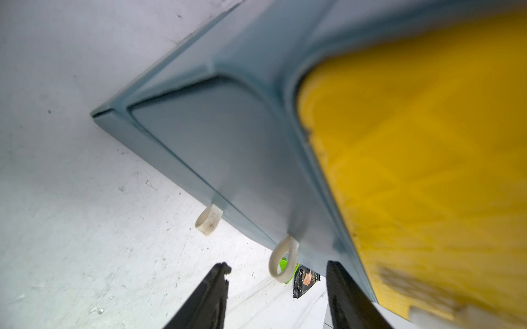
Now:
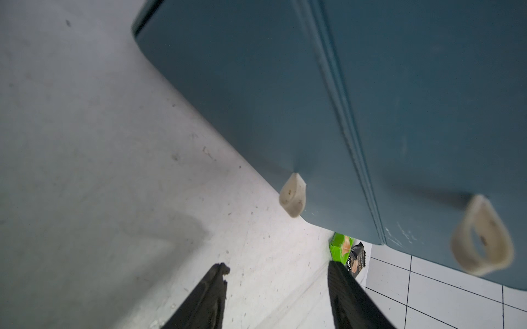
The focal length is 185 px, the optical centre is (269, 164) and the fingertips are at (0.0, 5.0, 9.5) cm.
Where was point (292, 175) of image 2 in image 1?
[210, 204]
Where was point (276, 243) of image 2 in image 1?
[215, 254]
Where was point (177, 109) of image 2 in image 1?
[126, 155]
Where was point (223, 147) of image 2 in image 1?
[164, 179]
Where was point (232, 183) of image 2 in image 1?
[172, 206]
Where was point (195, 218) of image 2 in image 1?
[136, 232]
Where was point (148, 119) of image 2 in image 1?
[101, 164]
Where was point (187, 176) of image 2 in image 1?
[131, 201]
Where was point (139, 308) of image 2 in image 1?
[82, 296]
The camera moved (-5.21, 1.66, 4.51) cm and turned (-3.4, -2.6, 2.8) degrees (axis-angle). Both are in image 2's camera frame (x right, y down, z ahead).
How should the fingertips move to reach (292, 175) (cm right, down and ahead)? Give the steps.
Same point in image 1: (210, 204)
Lens distortion: small
With the camera's turn undone = (210, 204) rotated by (3.4, 2.6, -2.8) degrees = (221, 195)
Disparity in x = 221 - 292 = -71 px
Pixels from centre = 221 - 269 = -48 px
Depth = (focal length * move right - pixels from centre * move ahead) / disparity = (185 * (-5.21) - (-48) * 4.51) / (-71) = (-963.85 - (-216.48)) / (-71) = -747.37 / (-71) = 10.5 cm
Right of the camera = (x - centre x) * depth / focal length = (292 - 269) * 10.5 / 185 = 1.3 cm
Down from the camera = (y - centre y) * depth / focal length = (175 - 164) * 10.5 / 185 = 0.6 cm
From the fingertips = (right, down, depth) - fingertips = (1.3, 0.6, 10.5) - (0.0, 5.0, 9.5) = (1.3, -4.4, 1.0) cm
Between the fingers? no
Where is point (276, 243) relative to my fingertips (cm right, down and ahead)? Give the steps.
Same point in image 1: (215, 254)
Lens distortion: small
With the camera's turn undone = (215, 254) rotated by (3.4, 2.6, -2.8) degrees = (229, 242)
Disparity in x = 229 - 276 = -47 px
Pixels from centre = 229 - 269 = -40 px
Depth = (focal length * move right - pixels from centre * move ahead) / disparity = (185 * (-5.21) - (-40) * 4.51) / (-47) = (-963.85 - (-180.4)) / (-47) = -783.45 / (-47) = 16.7 cm
Right of the camera ~ 0.6 cm
Down from the camera ~ 6.7 cm
From the fingertips = (right, down, depth) - fingertips = (0.6, 6.7, 16.7) - (0.0, 5.0, 9.5) = (0.6, 1.7, 7.2) cm
Between the fingers? no
